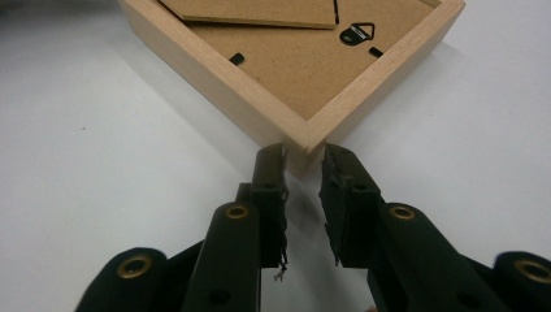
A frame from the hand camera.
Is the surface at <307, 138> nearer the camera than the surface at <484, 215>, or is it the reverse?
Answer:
the surface at <307, 138>
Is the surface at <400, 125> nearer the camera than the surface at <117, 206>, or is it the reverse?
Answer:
the surface at <117, 206>
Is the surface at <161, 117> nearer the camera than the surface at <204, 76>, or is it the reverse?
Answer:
the surface at <204, 76>
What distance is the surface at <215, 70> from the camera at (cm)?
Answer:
13.3 cm
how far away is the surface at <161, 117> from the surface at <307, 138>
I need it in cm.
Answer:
10.2 cm
